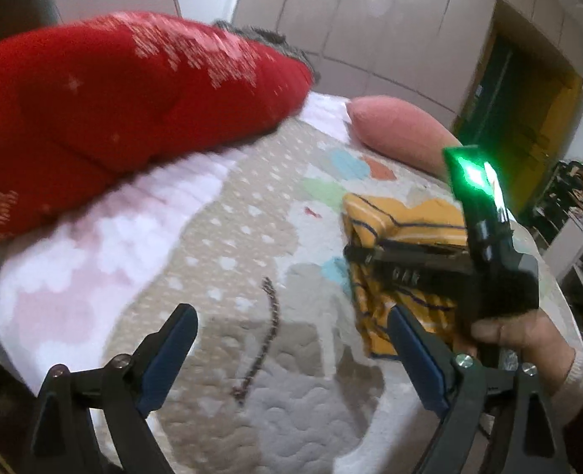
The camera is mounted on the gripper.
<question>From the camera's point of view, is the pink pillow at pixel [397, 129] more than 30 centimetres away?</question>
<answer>Yes</answer>
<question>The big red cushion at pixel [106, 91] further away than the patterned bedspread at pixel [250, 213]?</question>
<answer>No</answer>
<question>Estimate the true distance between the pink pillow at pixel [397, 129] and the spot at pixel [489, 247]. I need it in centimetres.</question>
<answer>About 56.2 centimetres</answer>
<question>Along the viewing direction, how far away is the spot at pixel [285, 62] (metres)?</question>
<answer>About 0.571 metres</answer>
